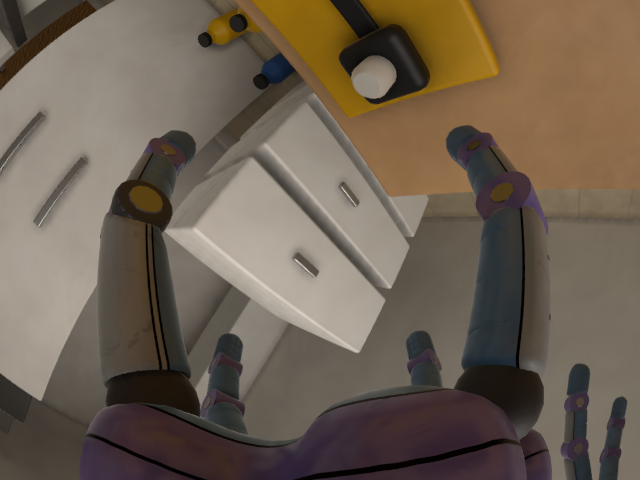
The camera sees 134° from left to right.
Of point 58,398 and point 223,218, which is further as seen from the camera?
point 58,398

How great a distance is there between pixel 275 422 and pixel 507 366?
168.1cm

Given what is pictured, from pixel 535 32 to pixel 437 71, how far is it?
0.088m

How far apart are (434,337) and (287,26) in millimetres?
1286

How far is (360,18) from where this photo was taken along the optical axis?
0.156 meters

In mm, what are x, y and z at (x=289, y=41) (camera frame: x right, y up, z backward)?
(-28, 185, -207)

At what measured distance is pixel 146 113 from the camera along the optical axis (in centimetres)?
90.2

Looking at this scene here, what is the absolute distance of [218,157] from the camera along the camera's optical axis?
80.96 inches

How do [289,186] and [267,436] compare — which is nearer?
[289,186]

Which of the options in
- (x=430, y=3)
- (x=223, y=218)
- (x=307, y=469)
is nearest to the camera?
(x=307, y=469)

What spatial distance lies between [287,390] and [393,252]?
1087mm

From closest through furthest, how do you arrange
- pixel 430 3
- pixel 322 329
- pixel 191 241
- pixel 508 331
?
pixel 508 331
pixel 430 3
pixel 191 241
pixel 322 329

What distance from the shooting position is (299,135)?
67.3 cm

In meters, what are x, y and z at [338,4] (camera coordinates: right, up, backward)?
(0.014, 0.177, -0.152)

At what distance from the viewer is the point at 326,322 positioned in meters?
0.758

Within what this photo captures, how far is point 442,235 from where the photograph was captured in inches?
59.11

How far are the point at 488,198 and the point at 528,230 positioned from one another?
0.072 feet

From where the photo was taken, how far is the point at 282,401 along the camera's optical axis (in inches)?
55.72

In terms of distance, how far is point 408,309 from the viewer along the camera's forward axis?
1.342m

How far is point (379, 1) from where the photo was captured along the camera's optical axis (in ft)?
0.462

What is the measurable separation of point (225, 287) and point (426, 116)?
7.118 feet

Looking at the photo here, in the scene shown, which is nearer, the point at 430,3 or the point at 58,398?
the point at 430,3

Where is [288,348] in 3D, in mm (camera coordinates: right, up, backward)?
(-206, -710, -1685)
